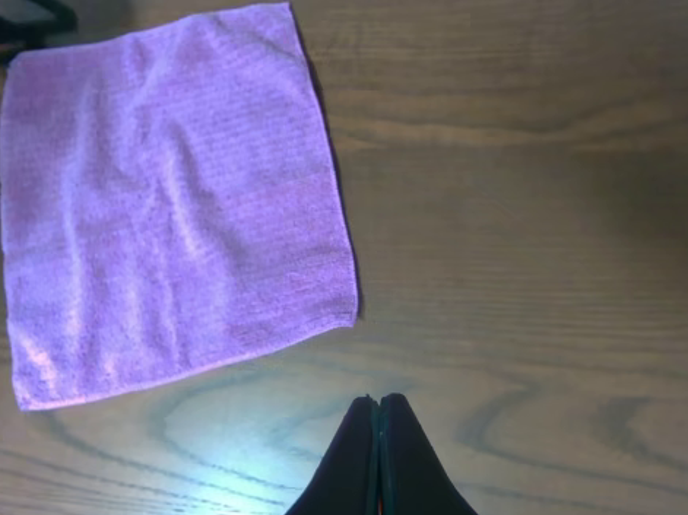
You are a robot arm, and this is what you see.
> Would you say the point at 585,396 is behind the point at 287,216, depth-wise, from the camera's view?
No
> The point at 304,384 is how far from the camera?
Roughly 352 mm
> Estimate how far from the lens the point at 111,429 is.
Roughly 372 mm
